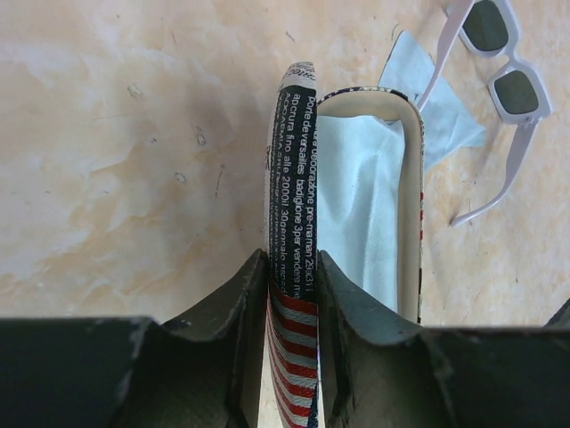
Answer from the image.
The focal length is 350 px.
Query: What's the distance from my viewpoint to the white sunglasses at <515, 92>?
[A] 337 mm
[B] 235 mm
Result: A
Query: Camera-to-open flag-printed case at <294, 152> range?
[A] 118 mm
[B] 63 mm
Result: A
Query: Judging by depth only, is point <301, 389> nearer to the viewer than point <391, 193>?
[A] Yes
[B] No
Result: A
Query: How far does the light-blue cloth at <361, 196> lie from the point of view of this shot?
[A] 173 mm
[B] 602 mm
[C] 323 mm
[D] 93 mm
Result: A
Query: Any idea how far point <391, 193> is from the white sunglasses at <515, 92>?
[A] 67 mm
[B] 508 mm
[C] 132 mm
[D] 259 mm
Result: D
